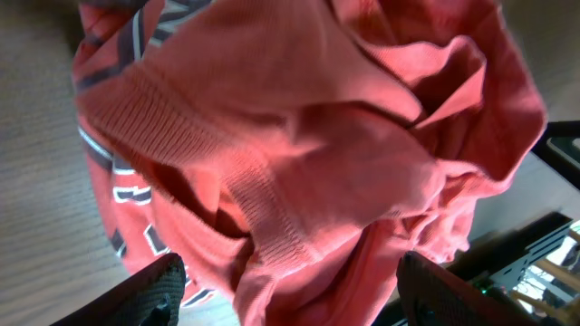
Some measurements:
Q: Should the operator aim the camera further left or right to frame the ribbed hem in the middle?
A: left
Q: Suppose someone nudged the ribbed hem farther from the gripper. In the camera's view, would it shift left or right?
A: left
